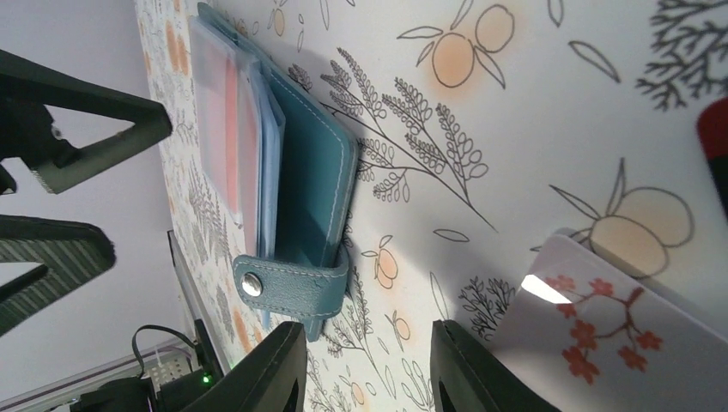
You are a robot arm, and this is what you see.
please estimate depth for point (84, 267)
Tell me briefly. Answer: It's about 10.8 cm away.
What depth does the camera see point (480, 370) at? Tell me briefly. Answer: It's about 6.5 cm away.
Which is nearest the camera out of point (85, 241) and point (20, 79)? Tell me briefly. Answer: Point (85, 241) is nearer the lens.
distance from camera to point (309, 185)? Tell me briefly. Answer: 12.8 cm or so.
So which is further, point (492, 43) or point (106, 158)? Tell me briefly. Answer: Point (106, 158) is further.
